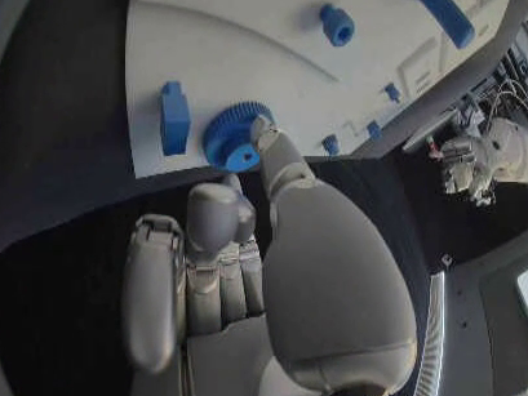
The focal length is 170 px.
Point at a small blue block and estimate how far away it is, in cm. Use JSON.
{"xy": [173, 118], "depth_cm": 6.5}
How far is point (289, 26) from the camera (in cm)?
6.3
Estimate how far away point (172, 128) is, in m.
0.067
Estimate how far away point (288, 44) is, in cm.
7.2
